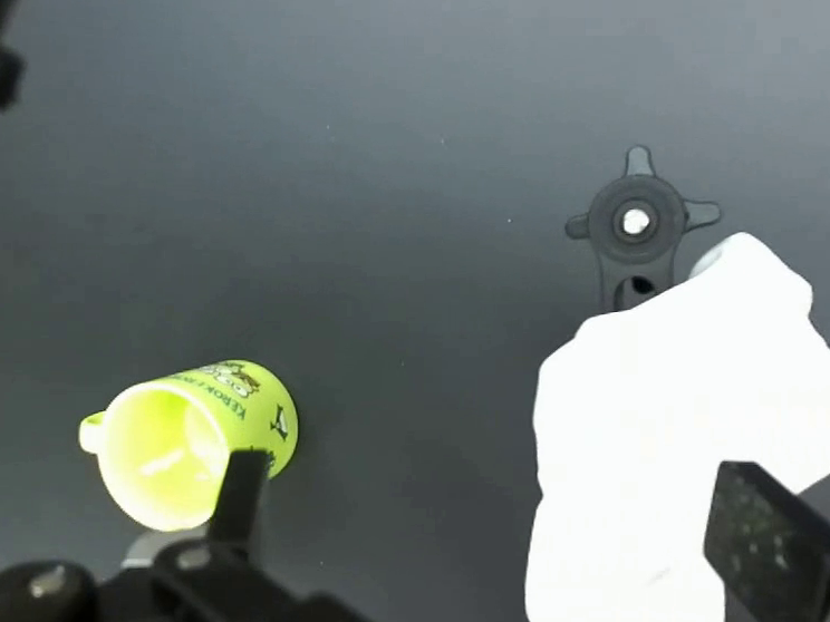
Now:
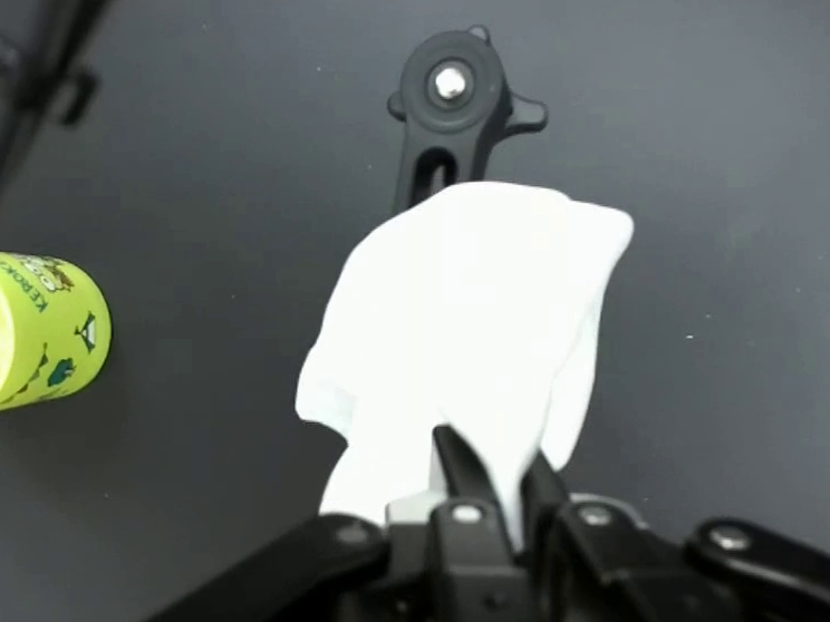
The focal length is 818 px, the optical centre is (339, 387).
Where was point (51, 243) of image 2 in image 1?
[232, 347]
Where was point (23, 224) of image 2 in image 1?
[200, 334]
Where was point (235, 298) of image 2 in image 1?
[405, 364]
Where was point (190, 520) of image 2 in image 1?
[402, 573]
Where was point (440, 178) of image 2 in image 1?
[632, 290]
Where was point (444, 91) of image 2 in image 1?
[631, 229]
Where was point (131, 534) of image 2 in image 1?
[350, 594]
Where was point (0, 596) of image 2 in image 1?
out of view
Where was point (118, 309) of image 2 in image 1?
[299, 394]
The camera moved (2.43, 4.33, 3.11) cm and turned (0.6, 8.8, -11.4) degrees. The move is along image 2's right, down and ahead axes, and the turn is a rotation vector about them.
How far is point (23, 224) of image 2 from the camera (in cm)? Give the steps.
In image 1: (200, 334)
Lens distortion: small
Without the rotation = (200, 334) rotated by (-0.6, -8.8, 11.4) degrees = (80, 301)
Shift in y = 301 - 224 = 77 px
Pixels from centre = 301 - 387 = -86 px
Depth = (focal length * move down - pixels from centre * move ahead) / shift = (818 * 4.33 - (-86) * 3.11) / 77 = (3541.94 - (-267.46)) / 77 = 3809.4 / 77 = 49.5 cm
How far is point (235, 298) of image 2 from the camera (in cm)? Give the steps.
In image 1: (405, 364)
Lens distortion: small
Without the rotation = (405, 364) rotated by (-0.6, -8.8, 11.4) degrees = (282, 374)
Shift in y = 374 - 298 = 76 px
Pixels from centre = 374 - 387 = -13 px
Depth = (focal length * move down - pixels from centre * move ahead) / shift = (818 * 4.33 - (-13) * 3.11) / 76 = (3541.94 - (-40.43)) / 76 = 3582.37 / 76 = 47.1 cm
